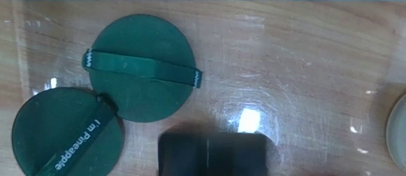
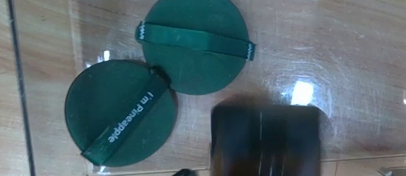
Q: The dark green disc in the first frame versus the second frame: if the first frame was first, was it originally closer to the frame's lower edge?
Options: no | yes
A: yes
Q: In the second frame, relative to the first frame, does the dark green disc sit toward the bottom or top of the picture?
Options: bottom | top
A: top
